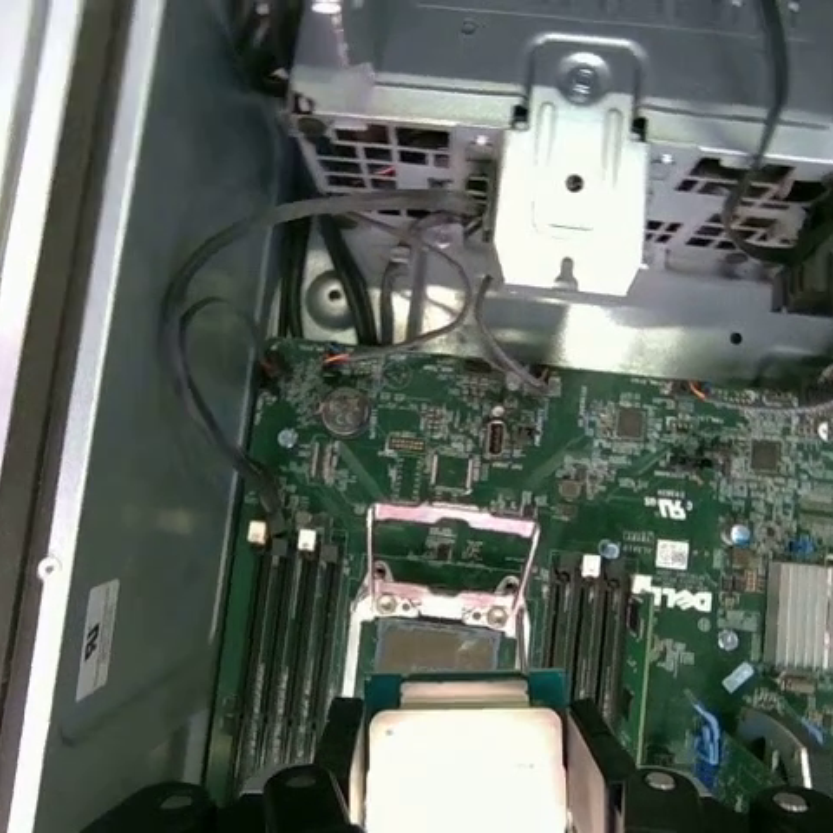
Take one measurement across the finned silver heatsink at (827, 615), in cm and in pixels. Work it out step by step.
Actual size: about 4.1 cm
Opposite edges: (823, 670), (831, 568)
Size in pixels = sqrt((831 - 823)^2 + (670 - 568)^2) = 102 px
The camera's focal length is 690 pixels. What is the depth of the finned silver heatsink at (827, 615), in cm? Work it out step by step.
Distance from the camera = focal length * actual size / size in pixels = 690 * 4.1 / 102 = 27.7 cm
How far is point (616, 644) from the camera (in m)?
0.282
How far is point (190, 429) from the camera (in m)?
0.235
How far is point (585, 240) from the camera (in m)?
0.220
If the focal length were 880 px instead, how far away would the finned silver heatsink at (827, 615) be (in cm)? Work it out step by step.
Distance from the camera = focal length * actual size / size in pixels = 880 * 4.1 / 102 = 35.4 cm
